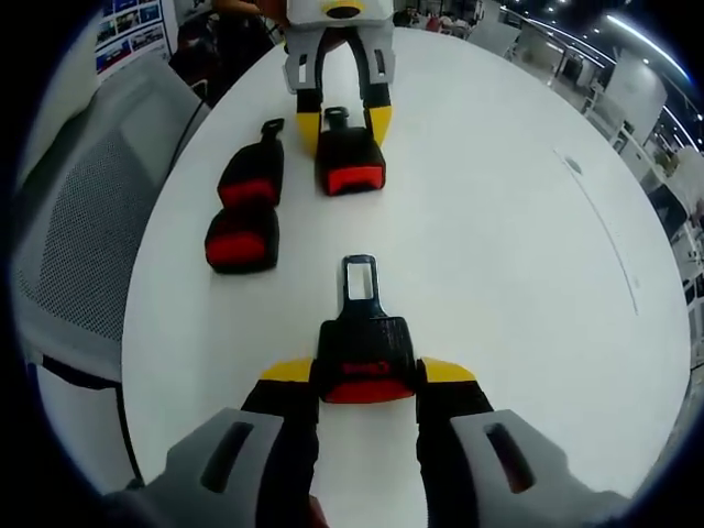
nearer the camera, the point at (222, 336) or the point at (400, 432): the point at (400, 432)
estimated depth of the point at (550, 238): 7.5 in
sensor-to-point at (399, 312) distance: 5.9 in
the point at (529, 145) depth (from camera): 10.7 in
